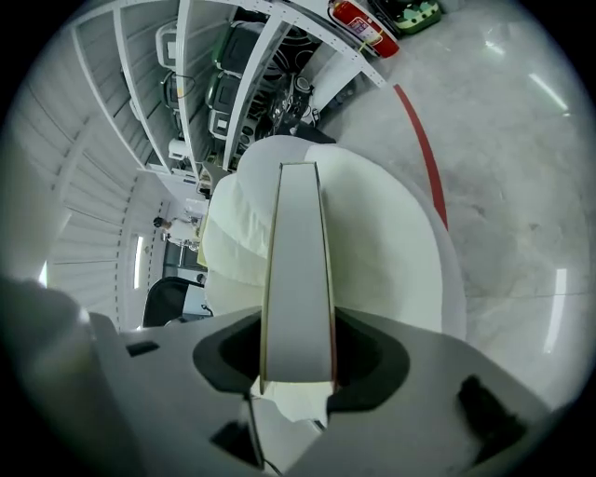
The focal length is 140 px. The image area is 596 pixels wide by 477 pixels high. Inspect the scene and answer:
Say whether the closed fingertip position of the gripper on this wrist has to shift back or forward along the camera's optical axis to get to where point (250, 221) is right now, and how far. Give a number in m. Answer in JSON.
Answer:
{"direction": "forward", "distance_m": 0.300}

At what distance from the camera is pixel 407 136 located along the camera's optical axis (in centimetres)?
37.4

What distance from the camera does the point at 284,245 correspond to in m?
0.093

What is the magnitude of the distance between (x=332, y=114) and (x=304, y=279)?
1.167 metres

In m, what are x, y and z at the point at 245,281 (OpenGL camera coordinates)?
(-0.230, -0.167, -0.537)

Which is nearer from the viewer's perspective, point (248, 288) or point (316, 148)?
point (316, 148)

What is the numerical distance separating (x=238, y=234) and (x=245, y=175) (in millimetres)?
207

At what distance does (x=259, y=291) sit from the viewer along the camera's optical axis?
1.795ft

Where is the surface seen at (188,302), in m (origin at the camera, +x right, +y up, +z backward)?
(-3.983, -2.167, -3.936)

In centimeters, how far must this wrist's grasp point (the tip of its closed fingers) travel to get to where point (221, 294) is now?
59.2

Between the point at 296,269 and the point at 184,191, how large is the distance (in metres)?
5.840

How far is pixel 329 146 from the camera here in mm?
154

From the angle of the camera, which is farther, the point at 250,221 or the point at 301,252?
the point at 250,221

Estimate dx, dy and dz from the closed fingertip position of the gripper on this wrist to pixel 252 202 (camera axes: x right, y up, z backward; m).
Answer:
(-0.123, 0.153, -0.248)

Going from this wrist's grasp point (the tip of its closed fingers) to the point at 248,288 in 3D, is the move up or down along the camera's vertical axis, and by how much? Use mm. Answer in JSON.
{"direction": "down", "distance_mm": 142}

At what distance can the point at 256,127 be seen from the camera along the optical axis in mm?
1050

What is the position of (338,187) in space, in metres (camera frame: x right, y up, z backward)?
(0.040, 0.058, -0.147)

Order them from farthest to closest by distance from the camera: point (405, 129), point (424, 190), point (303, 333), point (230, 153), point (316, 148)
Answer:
point (230, 153) → point (405, 129) → point (424, 190) → point (316, 148) → point (303, 333)

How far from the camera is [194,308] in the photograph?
3.973 meters

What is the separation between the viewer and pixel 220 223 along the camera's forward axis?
47.8 cm

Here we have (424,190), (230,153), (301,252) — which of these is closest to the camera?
(301,252)

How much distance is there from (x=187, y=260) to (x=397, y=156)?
5855mm

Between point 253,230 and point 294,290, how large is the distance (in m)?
0.371

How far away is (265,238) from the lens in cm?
42.5

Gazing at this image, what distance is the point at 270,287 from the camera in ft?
0.265

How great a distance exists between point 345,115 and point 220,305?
1.231 meters

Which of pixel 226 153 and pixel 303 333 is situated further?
pixel 226 153
